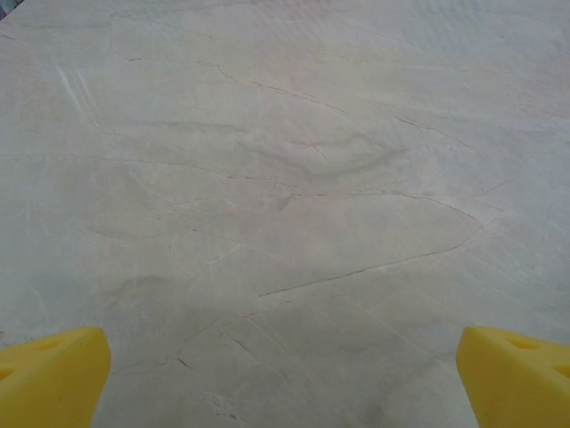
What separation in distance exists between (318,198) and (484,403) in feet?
0.392

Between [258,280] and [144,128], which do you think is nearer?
[258,280]

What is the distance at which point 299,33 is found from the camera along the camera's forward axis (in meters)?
0.290

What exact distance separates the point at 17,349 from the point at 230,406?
0.076 m

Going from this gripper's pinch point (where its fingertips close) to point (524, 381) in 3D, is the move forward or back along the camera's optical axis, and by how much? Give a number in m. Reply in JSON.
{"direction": "back", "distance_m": 0.023}

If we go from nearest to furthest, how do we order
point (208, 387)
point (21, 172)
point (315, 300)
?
point (208, 387), point (315, 300), point (21, 172)

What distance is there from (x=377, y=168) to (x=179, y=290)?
12.5 cm

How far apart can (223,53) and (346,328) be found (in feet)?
0.739

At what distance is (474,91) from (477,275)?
151 millimetres

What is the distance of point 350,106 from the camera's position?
233mm

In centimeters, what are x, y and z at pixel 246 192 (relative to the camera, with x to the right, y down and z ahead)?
(-1.8, -1.2, 18.7)

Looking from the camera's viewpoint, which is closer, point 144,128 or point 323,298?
point 323,298

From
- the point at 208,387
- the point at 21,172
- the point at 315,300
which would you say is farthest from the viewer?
the point at 21,172

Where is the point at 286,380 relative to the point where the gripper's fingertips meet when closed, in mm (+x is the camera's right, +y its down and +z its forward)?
(2, 28, 40)

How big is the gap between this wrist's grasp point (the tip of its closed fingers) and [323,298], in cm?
6.3

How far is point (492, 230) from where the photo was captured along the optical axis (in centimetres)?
17.5

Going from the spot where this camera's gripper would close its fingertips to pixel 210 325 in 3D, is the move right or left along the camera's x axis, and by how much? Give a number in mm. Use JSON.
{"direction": "left", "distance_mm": 30}

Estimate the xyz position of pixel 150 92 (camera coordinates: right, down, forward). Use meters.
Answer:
(-0.089, -0.084, 0.239)

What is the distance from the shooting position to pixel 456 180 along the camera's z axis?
0.640 feet

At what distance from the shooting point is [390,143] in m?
0.212

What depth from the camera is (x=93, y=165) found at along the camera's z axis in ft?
0.648

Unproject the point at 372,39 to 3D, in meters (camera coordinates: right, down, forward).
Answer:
(0.076, -0.144, 0.286)

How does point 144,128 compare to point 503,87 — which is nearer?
point 144,128

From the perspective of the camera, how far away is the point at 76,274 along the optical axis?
158 mm

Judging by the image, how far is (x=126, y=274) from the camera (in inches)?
6.23

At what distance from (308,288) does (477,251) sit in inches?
3.35

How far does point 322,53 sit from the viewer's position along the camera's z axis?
0.271 metres
